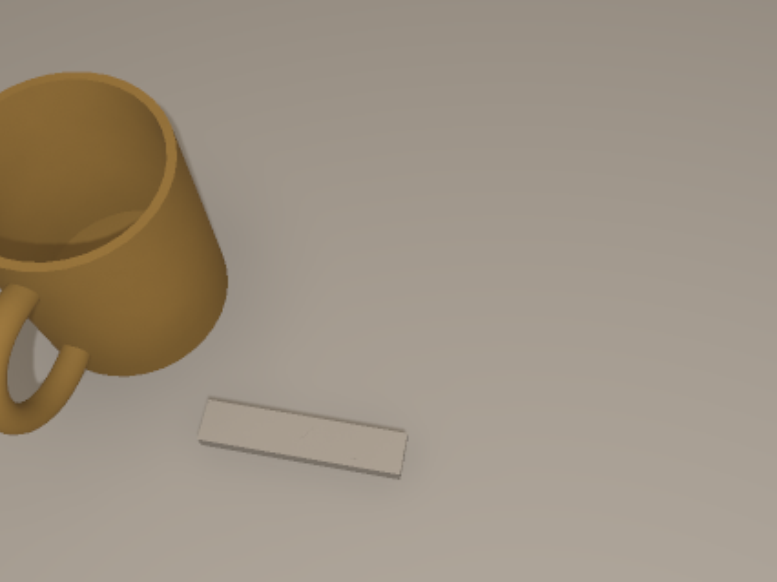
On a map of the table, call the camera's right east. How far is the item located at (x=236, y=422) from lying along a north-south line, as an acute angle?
77 deg.
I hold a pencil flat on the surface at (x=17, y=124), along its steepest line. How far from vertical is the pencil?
0 deg.
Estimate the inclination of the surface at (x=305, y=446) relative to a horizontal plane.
1 deg.
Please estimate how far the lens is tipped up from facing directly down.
27 deg.
